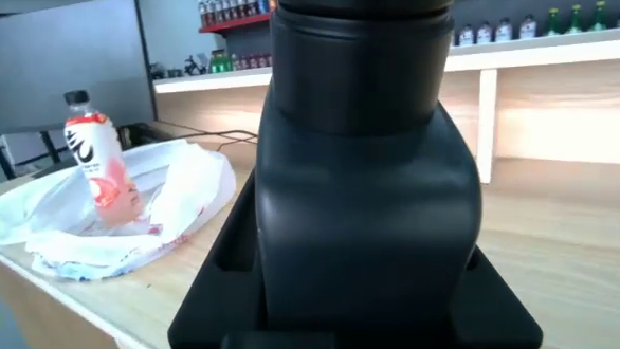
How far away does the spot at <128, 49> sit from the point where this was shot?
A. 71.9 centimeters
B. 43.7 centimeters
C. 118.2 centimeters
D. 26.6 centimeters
A
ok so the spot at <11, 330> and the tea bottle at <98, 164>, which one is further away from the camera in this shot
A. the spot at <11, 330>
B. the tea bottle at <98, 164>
A
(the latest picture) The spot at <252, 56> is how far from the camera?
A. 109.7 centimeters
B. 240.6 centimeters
B
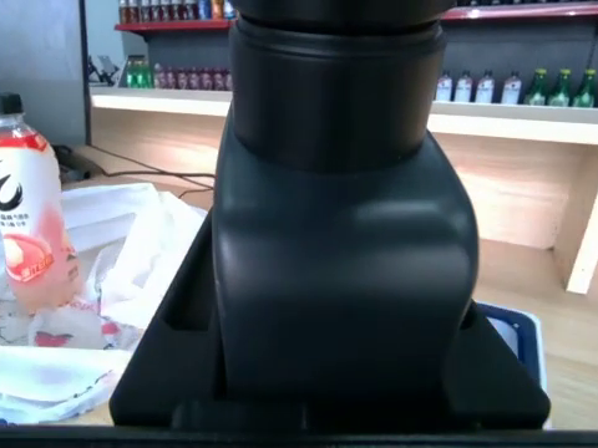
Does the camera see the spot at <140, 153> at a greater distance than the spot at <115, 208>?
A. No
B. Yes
B
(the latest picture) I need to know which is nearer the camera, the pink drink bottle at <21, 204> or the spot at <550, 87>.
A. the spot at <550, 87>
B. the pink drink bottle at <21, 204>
B
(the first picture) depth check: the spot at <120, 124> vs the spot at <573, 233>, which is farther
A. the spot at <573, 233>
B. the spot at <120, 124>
B
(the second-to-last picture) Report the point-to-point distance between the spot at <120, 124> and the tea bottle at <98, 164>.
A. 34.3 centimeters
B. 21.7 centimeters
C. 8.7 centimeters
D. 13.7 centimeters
A
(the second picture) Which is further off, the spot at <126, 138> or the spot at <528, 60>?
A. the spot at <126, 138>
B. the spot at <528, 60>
B
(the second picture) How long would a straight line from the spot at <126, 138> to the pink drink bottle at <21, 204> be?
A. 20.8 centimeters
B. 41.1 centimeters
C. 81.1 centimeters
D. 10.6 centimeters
B
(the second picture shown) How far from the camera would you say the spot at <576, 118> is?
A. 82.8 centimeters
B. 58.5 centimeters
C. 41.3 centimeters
C
